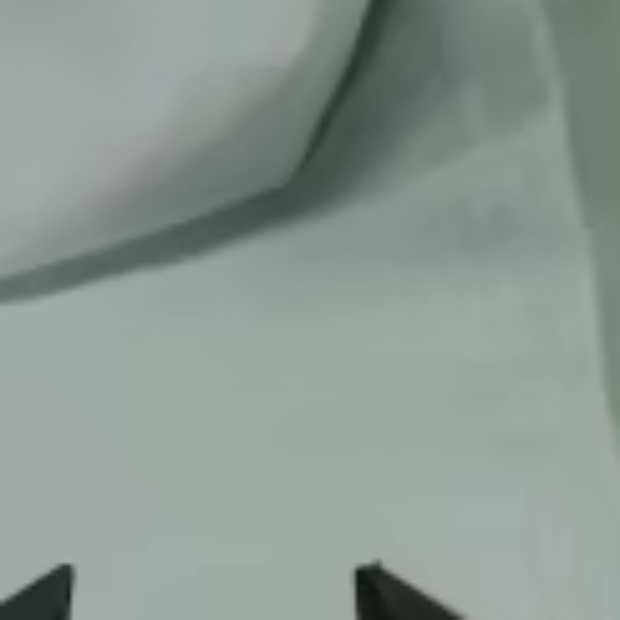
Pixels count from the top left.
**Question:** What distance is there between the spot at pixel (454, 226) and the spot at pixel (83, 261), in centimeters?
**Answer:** 9.4 centimeters.

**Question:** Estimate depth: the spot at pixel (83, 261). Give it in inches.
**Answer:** 11.1 inches.

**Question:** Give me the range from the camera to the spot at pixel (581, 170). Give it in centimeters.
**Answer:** 22.8 centimeters.

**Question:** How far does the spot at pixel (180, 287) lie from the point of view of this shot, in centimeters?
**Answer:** 27.1 centimeters.

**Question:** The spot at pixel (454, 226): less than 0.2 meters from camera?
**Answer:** Nope.

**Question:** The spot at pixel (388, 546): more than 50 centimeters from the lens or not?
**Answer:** Nope.

